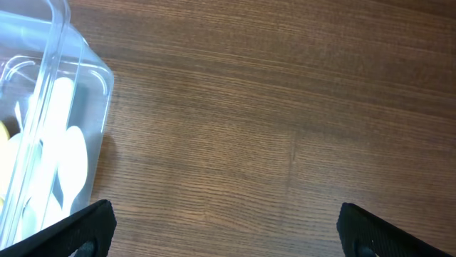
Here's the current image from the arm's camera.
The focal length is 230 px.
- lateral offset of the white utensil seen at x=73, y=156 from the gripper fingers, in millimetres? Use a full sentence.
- I need to move sideways to line up with the white utensil seen at x=73, y=156, and the move is 132 millimetres left.
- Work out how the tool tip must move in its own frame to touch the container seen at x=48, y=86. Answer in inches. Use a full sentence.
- Measured from the fingertips in the end effector's frame, the container seen at x=48, y=86 lies 4.0 inches left, 1.5 inches up and 2.2 inches forward.
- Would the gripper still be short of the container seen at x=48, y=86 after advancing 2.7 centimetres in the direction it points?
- yes
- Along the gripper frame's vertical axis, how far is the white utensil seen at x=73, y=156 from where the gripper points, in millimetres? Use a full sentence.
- The up/down move of the end effector in its own frame that lines it up with the white utensil seen at x=73, y=156 is 34 millimetres down.
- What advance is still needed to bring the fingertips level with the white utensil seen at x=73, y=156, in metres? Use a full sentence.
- The white utensil seen at x=73, y=156 lies ahead of the gripper tips, along the gripper axis, by 0.097 metres.
